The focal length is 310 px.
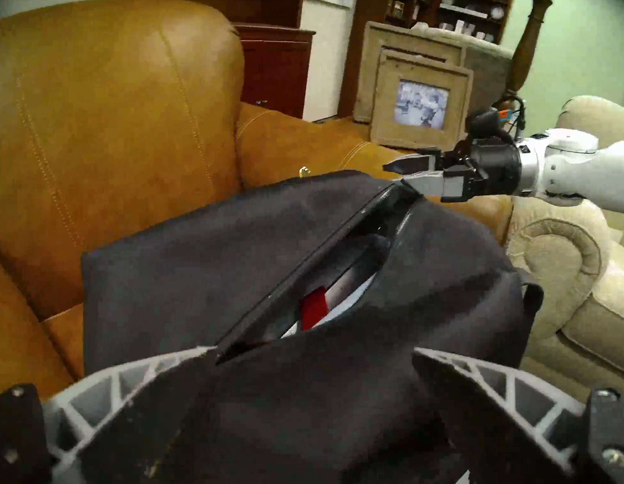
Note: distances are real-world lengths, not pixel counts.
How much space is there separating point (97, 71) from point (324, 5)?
8.122 feet

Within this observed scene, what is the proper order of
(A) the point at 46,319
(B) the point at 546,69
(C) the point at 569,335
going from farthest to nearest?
(B) the point at 546,69
(C) the point at 569,335
(A) the point at 46,319

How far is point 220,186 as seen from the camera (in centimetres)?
67.0

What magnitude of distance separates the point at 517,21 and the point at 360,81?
3.523m

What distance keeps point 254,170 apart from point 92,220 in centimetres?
36.5

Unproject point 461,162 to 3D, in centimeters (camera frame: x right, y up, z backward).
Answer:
(19.5, 10.5, -39.6)

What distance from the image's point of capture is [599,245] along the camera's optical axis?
1.935 ft

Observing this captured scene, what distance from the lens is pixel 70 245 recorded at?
0.445 meters

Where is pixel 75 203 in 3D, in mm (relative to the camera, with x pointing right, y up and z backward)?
(-366, 65, -444)

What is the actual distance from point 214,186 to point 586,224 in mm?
823

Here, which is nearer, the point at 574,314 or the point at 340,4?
the point at 574,314

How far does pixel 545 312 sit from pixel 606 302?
155 millimetres

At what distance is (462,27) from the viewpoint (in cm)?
342.3

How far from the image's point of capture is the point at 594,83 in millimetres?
2603

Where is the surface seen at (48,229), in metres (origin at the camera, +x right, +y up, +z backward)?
(-0.396, 0.025, -0.418)

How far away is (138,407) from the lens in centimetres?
6.9

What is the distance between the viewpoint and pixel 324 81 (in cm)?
276.8

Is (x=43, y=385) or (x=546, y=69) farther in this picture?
(x=546, y=69)

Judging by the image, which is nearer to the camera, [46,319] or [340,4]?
[46,319]

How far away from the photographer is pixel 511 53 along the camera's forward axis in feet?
4.967

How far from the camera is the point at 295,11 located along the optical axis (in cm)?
175.1

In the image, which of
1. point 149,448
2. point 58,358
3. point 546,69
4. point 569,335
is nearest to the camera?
point 149,448

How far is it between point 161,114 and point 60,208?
0.239 metres
